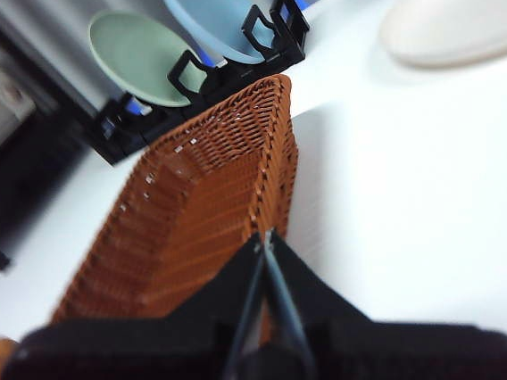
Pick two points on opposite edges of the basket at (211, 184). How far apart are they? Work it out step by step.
Physical span ≈ 21.4 cm
Opposite edges: (66, 291), (293, 138)
Span in the image = √((293 - 66)² + (291 - 138)²) = 274 px
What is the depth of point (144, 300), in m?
0.33
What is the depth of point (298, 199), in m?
0.33
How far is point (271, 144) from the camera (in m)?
0.29
